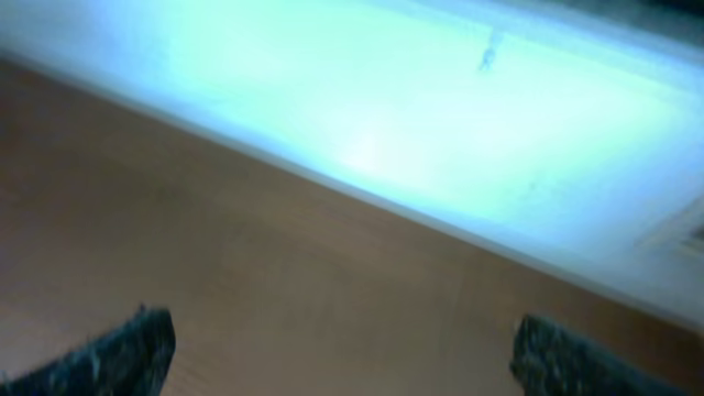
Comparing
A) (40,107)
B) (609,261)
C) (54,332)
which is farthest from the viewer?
(40,107)

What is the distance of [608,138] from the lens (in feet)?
1.559

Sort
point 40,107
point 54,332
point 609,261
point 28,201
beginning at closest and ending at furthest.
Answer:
point 54,332
point 28,201
point 609,261
point 40,107

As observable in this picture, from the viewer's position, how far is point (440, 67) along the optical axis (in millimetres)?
487

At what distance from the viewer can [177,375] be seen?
47.3cm

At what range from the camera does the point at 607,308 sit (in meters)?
0.635

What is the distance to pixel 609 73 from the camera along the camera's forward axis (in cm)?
41.7

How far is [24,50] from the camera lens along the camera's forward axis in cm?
78.0

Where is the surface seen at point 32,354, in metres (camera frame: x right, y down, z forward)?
(-0.413, 0.206, 0.462)

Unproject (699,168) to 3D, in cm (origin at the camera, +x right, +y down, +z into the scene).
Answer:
(45.8, -3.7, 46.3)

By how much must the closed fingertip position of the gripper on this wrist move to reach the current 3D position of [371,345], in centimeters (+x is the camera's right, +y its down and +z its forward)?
(3.4, 18.8, 44.0)

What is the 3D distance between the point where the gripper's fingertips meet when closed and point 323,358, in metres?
0.465

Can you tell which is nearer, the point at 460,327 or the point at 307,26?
the point at 307,26

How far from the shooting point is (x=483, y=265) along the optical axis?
650 millimetres

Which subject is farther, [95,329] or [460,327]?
[460,327]

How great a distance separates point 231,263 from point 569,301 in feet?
1.943

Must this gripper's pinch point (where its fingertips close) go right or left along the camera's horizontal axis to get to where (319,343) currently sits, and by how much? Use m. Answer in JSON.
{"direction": "left", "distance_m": 0.043}

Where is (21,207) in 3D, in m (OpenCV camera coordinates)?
(-0.538, 0.017, 0.581)

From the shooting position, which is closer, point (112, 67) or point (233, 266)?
point (233, 266)

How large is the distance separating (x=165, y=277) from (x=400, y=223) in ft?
1.345

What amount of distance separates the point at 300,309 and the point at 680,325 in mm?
681

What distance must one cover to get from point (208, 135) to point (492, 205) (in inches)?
22.57

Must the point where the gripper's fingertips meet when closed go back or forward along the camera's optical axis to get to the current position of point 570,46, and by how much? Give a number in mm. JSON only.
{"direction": "forward", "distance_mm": 315}

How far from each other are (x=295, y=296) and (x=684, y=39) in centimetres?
57.3

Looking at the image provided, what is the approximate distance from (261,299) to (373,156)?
31.1 centimetres

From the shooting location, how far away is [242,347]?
0.507m

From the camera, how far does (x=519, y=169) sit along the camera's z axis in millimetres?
562
